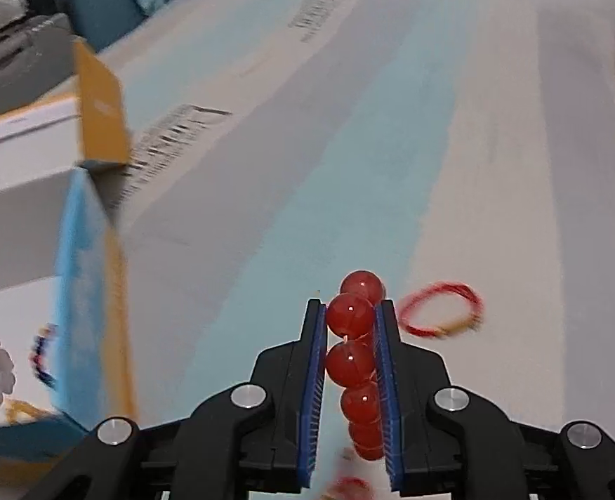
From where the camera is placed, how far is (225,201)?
0.488 m

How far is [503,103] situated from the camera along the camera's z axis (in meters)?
0.614

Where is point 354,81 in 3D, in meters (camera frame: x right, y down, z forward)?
(0.076, -0.282, 0.685)

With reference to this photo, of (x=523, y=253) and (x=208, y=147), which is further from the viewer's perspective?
(x=208, y=147)

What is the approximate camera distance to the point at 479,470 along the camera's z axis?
57 millimetres

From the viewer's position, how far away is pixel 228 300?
1.270 ft

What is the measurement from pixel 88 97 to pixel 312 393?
41.1 centimetres

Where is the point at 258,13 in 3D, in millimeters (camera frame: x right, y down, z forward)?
(-132, -572, 944)

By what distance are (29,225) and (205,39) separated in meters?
0.674

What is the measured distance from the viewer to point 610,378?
0.287 meters

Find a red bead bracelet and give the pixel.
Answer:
(352, 355)

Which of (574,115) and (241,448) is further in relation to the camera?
(574,115)

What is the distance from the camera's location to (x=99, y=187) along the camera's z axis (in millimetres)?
522

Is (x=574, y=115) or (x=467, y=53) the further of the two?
(x=467, y=53)

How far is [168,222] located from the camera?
46.5cm

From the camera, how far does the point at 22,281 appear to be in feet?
1.333

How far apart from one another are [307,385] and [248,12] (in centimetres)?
106.9

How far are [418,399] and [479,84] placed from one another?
0.712 metres
